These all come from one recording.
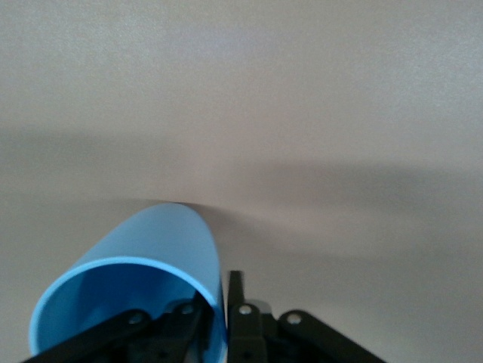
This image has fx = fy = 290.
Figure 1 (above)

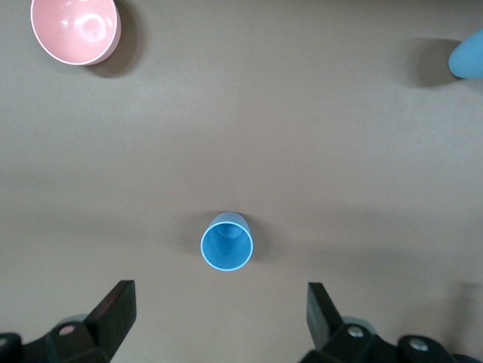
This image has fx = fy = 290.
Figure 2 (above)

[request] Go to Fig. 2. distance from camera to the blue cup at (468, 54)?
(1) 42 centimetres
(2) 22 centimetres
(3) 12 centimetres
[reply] (1)
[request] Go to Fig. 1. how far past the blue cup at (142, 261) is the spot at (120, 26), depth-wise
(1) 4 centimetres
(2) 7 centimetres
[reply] (2)
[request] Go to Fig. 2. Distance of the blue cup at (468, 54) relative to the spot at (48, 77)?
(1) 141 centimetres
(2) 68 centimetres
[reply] (2)
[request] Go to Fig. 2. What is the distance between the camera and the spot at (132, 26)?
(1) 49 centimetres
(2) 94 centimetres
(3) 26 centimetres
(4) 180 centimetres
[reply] (1)
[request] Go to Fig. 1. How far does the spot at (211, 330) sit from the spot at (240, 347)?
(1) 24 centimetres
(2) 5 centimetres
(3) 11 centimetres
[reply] (2)
